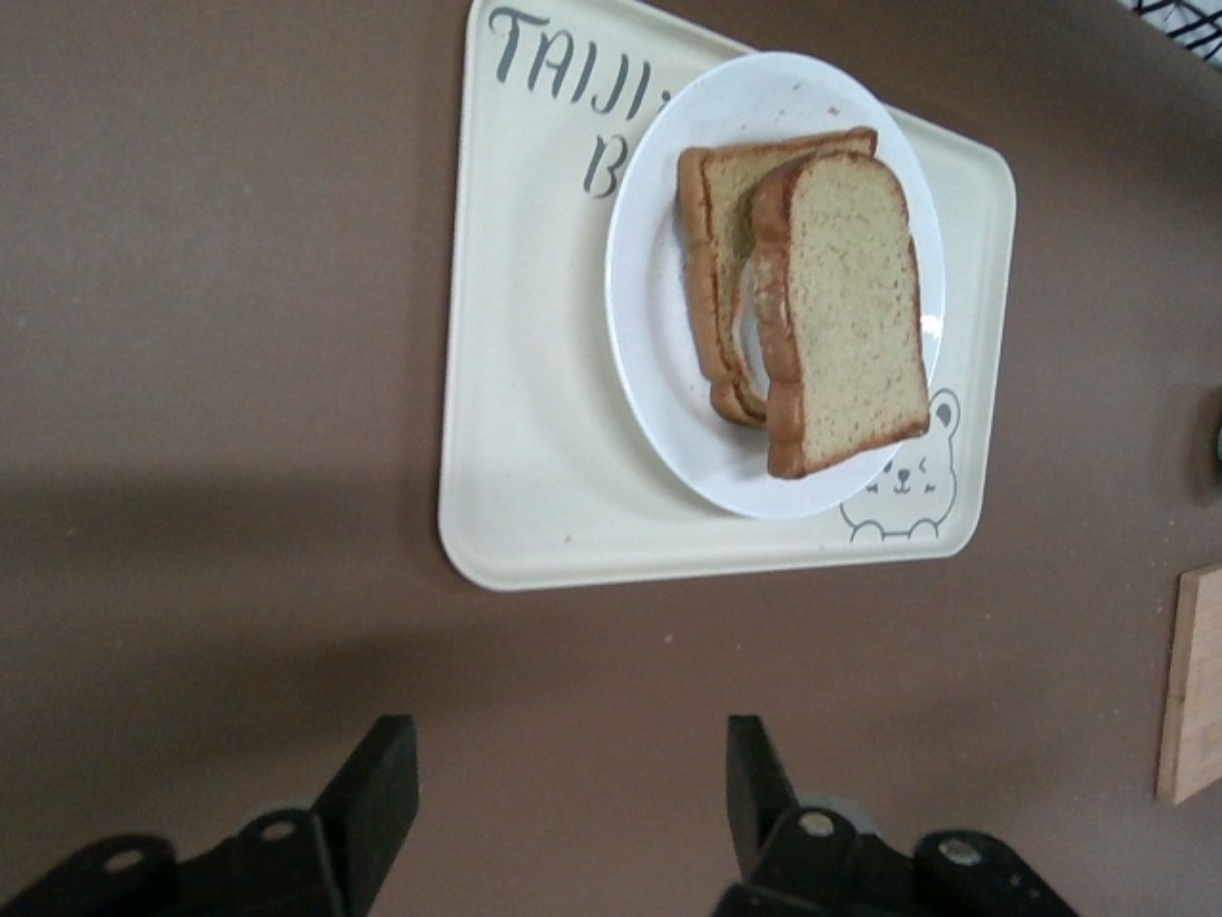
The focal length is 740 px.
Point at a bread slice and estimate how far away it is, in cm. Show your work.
Pixel: (837, 285)
Opposite edges: (826, 155), (849, 454)
Size in pixels = √((849 - 826)² + (454 - 155)²) = 300 px
Physical size ≈ 13.7 cm
Distance from the camera = focal length × physical size / size in pixels = 740 × 13.7 / 300 = 33.8 cm
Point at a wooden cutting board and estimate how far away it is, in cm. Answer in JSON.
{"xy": [1190, 765], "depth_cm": 75.1}
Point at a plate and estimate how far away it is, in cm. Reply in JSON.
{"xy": [760, 96], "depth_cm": 35.4}
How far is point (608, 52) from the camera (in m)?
0.33
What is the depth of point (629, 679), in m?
0.38
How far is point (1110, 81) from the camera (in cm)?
54.9
